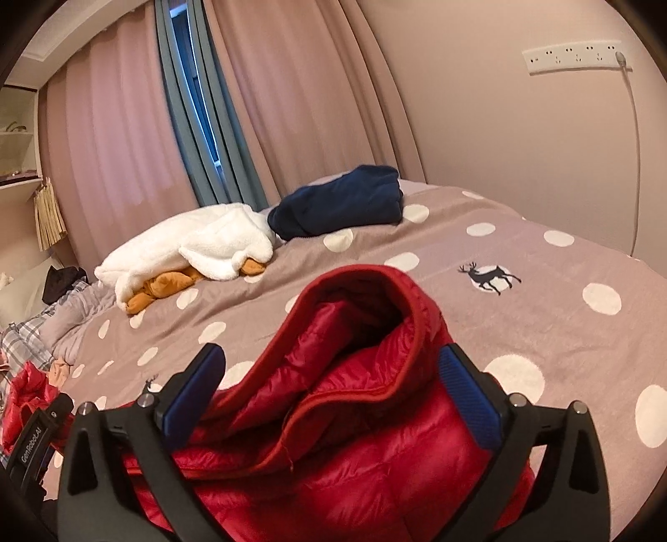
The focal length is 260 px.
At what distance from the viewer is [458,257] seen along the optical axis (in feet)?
1.328

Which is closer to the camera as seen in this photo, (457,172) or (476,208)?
(476,208)

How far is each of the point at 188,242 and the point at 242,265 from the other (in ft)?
0.620

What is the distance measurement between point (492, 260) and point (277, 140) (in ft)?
3.730

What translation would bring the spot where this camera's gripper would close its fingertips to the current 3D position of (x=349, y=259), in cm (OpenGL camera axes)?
(3.0, 6.3, -40.0)

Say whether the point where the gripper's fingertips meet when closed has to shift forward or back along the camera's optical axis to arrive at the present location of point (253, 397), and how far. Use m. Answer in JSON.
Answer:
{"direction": "back", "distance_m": 0.025}

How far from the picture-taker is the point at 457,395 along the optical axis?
0.089 m

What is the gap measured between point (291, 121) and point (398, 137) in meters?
0.581

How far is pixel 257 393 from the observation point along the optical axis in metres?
0.105

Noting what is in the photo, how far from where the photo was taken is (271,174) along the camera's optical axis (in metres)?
1.174

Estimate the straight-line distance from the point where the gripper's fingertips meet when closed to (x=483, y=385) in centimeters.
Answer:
7.6

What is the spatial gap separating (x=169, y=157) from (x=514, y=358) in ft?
4.911

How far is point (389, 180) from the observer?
583 mm

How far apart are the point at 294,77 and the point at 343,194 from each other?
95.5cm

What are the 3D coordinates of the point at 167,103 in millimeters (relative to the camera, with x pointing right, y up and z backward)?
(-880, 892, -911)

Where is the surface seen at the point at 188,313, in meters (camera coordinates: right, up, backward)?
(-0.326, -0.091, -0.502)

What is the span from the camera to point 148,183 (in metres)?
1.052

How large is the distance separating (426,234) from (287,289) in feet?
1.031

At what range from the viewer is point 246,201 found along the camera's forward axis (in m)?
1.195

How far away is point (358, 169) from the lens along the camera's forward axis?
0.614m

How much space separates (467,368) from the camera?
0.288 feet

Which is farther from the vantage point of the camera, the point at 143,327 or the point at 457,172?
the point at 457,172

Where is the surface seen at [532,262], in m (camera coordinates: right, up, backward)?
(0.308, 0.016, -0.309)

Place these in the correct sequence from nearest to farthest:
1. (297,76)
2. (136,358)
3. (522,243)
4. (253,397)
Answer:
(253,397) → (522,243) → (136,358) → (297,76)

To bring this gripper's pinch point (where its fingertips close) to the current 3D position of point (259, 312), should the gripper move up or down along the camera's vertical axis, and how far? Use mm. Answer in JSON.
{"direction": "down", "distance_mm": 38}

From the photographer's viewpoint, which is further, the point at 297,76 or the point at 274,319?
the point at 297,76

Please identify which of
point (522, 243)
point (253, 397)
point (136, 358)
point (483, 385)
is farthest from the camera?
point (136, 358)
